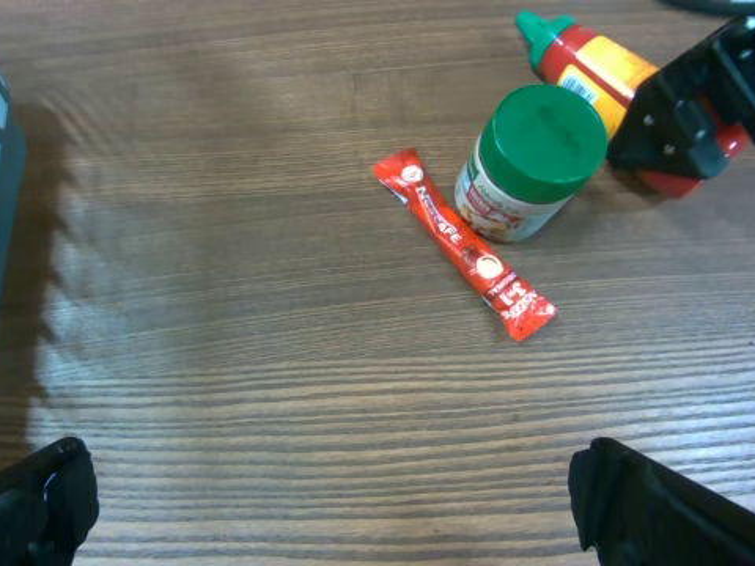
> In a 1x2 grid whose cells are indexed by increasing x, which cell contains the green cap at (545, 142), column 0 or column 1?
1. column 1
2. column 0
1.
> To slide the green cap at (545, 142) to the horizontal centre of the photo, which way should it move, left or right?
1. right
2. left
2.
